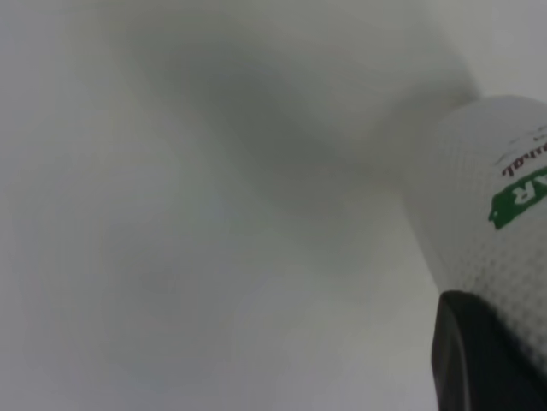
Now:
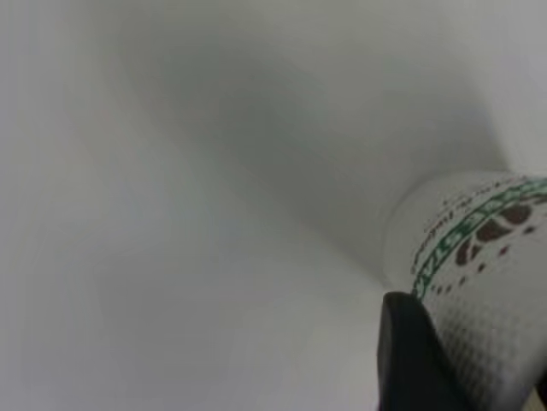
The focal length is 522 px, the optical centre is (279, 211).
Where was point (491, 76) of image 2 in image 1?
[475, 52]
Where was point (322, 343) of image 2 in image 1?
[321, 299]
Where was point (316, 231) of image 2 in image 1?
[315, 196]
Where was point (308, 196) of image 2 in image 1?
[307, 163]
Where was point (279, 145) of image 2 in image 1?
[280, 117]
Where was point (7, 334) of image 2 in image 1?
[36, 289]
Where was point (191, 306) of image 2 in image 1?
[201, 265]
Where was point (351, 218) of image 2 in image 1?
[347, 184]
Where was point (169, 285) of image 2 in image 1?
[182, 245]
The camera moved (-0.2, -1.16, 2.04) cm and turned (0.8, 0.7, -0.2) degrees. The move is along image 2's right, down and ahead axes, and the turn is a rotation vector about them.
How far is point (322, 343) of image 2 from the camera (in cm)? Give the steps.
In image 1: (321, 299)
Lens distortion: small
Without the rotation = (321, 299) rotated by (-0.8, -0.7, 0.2) degrees = (314, 307)
Disparity in y = 307 - 343 = -36 px
Pixels from centre = 307 - 211 = 96 px
Depth = (focal length * move down - pixels from centre * move ahead) / disparity = (522 * (-1.16) - 96 * 2.04) / (-36) = (-605.52 - 195.84) / (-36) = -801.36 / (-36) = 22.3 cm
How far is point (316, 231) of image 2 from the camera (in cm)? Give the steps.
In image 1: (315, 196)
Lens distortion: small
Without the rotation = (315, 196) rotated by (-0.8, -0.7, 0.2) degrees = (309, 203)
Disparity in y = 203 - 231 = -28 px
Pixels from centre = 203 - 211 = -8 px
Depth = (focal length * move down - pixels from centre * move ahead) / disparity = (522 * (-1.16) - (-8) * 2.04) / (-28) = (-605.52 - (-16.32)) / (-28) = -589.2 / (-28) = 21.0 cm
